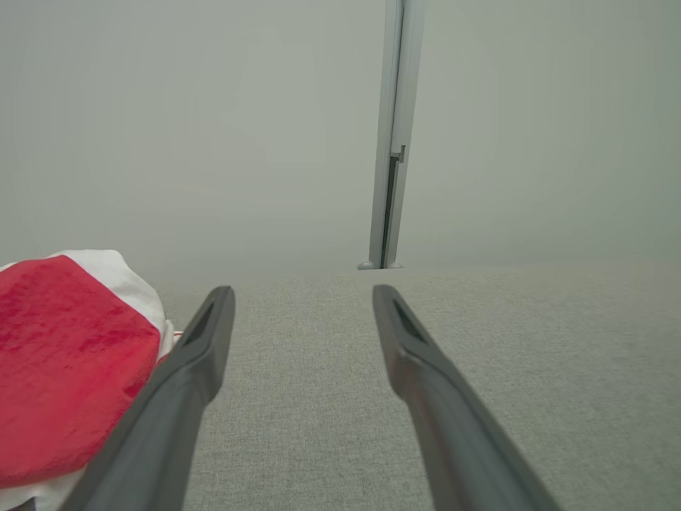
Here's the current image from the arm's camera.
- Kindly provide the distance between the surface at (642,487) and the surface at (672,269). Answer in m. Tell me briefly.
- The surface at (672,269) lies at a distance from the surface at (642,487) of about 0.470 meters.
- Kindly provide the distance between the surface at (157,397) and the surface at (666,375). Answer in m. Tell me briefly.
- The surface at (666,375) lies at a distance from the surface at (157,397) of about 0.399 meters.
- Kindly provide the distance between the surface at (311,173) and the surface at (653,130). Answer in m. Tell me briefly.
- The surface at (653,130) lies at a distance from the surface at (311,173) of about 0.740 meters.
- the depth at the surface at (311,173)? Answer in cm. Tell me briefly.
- Relative to the camera, the surface at (311,173) sits at a depth of 72.9 centimeters.
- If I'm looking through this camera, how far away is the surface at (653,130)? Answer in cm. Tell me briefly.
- The surface at (653,130) lies at roughly 77.7 centimeters from the camera.
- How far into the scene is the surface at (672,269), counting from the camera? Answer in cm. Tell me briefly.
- The surface at (672,269) has a depth from the camera of 53.9 centimeters.
